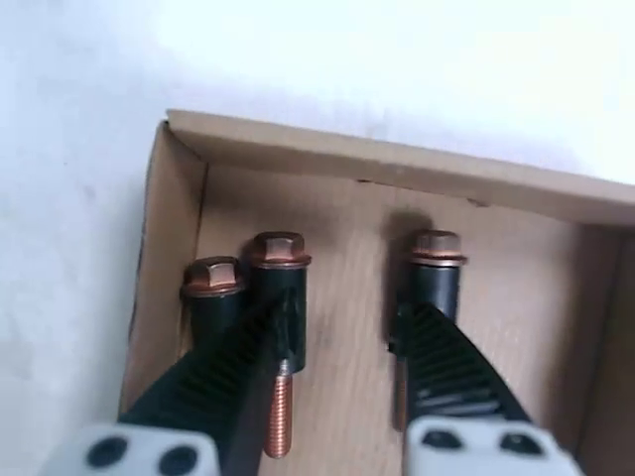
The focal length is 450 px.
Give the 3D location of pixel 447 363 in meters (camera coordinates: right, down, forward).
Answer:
(0.029, 0.028, 0.097)

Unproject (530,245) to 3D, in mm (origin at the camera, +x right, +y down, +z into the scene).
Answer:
(74, 5, 155)

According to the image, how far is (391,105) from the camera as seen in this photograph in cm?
14.9

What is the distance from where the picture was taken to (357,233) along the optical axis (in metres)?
0.15

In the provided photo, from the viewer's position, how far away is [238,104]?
0.480ft

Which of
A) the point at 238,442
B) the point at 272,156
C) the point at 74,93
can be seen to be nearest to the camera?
the point at 238,442

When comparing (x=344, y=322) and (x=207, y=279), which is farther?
(x=344, y=322)

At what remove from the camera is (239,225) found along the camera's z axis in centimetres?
14.9

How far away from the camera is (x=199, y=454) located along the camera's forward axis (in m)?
0.07

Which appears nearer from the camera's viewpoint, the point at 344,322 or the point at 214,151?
the point at 214,151

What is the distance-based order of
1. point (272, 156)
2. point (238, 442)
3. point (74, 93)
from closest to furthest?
point (238, 442), point (272, 156), point (74, 93)

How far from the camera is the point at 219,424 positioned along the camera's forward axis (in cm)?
8.4

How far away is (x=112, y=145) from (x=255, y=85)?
4.9 centimetres

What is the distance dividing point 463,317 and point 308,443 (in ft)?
0.23

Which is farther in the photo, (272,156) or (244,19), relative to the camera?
(244,19)

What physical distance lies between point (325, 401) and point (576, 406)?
8.9 cm

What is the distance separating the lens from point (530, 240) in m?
0.15

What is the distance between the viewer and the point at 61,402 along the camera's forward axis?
0.15 metres

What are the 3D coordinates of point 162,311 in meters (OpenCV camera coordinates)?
(-0.041, 0.022, 0.123)

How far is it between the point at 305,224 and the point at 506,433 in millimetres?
89

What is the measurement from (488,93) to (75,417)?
17.5 centimetres

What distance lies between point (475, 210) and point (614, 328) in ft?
0.20

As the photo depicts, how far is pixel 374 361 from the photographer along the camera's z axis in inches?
6.07
